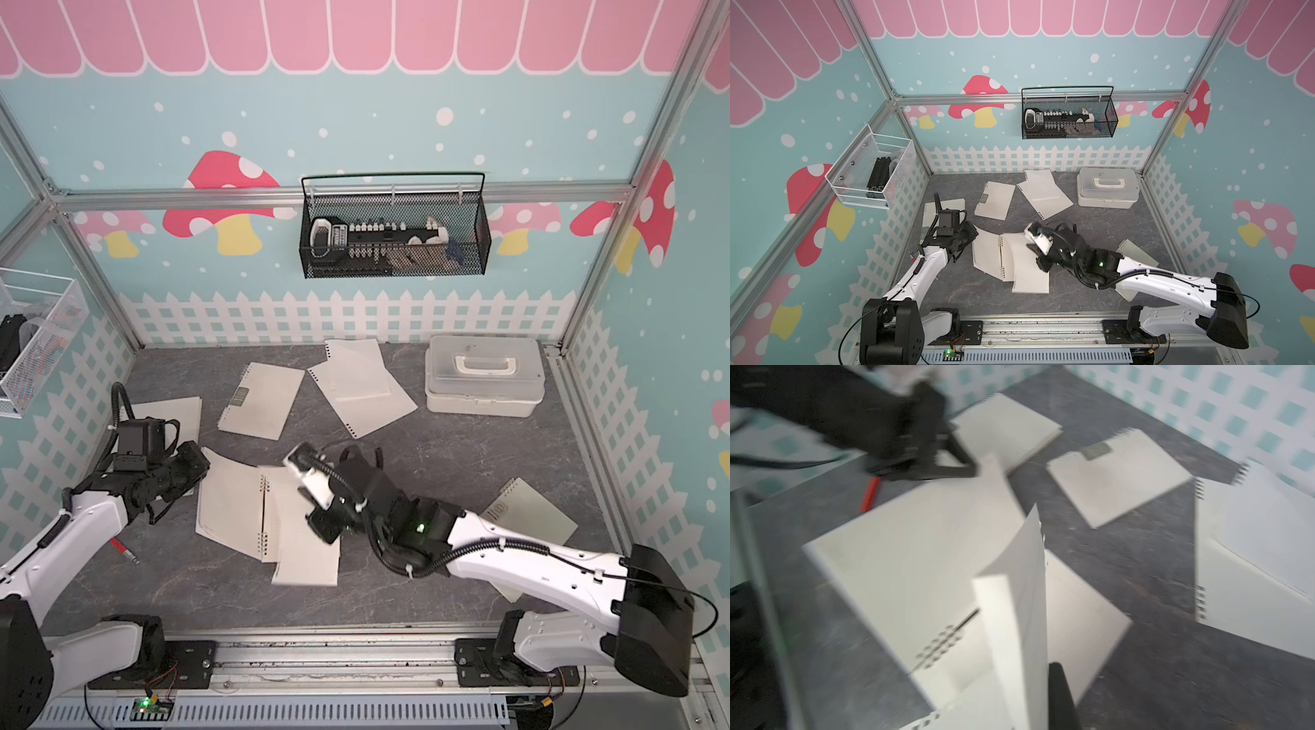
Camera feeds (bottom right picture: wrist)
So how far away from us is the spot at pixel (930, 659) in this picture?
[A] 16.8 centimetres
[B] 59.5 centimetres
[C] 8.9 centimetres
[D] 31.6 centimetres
D

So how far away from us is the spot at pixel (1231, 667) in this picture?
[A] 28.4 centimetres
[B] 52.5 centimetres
A

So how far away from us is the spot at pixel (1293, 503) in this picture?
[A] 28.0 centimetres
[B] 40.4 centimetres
B

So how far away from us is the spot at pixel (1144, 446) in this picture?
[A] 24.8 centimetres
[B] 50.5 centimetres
B

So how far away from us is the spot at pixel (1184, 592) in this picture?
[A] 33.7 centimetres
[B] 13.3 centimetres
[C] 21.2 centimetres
A

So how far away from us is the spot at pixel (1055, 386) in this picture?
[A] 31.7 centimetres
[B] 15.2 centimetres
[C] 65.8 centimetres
C

